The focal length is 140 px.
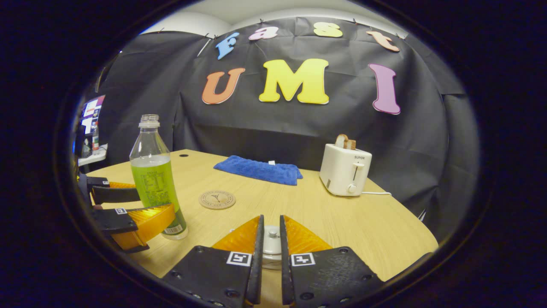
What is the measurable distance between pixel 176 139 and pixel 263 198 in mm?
1185

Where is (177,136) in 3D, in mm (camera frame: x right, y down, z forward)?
(-869, -327, 1052)

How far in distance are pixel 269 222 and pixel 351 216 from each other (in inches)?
7.98

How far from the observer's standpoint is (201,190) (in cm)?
35.1

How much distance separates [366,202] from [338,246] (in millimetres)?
250

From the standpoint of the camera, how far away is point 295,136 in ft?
2.25

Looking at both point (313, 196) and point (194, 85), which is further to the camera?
point (194, 85)

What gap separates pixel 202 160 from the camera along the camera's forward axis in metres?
0.68

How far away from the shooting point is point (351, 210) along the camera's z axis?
320 millimetres

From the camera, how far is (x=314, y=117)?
623mm

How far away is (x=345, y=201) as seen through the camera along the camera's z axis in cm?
37.2

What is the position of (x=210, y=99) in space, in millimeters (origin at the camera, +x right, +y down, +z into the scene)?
(-455, -571, 857)

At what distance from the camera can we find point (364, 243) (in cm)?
18.3

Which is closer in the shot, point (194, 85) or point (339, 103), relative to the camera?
point (339, 103)

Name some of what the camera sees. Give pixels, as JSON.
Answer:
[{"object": "lid knob", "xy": [272, 233]}]

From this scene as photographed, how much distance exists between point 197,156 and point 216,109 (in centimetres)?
40.1

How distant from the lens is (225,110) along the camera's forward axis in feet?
2.68

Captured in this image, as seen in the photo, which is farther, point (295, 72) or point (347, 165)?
point (295, 72)
